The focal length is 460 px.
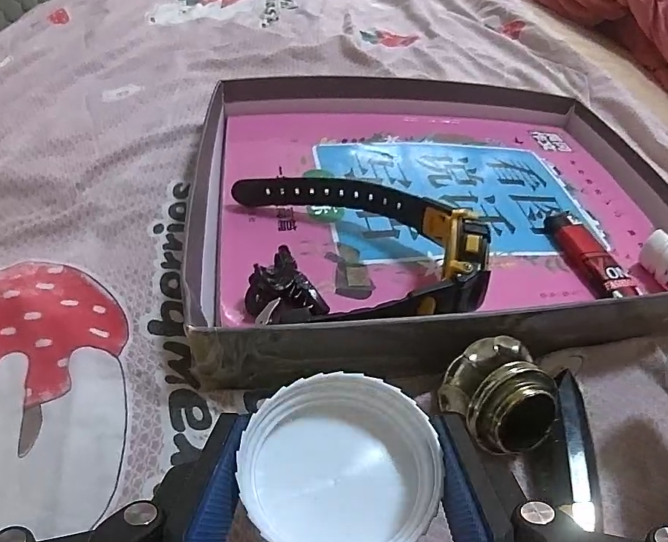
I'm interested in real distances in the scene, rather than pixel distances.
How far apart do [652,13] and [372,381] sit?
3.101ft

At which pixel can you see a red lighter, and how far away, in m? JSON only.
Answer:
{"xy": [590, 262], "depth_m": 0.220}

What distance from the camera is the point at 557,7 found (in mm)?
862

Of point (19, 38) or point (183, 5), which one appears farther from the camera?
point (183, 5)

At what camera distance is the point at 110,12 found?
1.686ft

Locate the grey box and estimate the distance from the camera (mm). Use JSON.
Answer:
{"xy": [401, 343], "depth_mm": 165}

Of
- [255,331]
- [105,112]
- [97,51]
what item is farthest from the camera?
[97,51]

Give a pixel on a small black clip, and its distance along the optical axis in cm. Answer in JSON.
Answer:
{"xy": [281, 288], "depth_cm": 18.3}

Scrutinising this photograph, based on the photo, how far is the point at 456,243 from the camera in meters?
0.18

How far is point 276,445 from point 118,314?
0.12m

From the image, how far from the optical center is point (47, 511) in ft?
0.41

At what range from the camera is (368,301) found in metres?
0.20

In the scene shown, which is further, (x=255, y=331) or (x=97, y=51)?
(x=97, y=51)

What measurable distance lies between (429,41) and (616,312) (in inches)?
17.09

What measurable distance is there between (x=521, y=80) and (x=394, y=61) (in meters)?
0.14

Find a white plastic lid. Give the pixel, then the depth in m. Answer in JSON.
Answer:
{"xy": [339, 470], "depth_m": 0.104}

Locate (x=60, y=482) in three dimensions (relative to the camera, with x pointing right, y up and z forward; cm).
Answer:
(-10.1, -7.5, 13.3)

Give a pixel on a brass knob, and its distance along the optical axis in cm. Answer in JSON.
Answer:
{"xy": [508, 407], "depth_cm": 14.2}

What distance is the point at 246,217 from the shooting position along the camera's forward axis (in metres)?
0.24

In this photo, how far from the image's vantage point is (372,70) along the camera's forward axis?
0.41m

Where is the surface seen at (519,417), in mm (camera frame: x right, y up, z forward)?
(65, -50, 144)

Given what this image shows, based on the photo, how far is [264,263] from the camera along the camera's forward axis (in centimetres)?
21.4
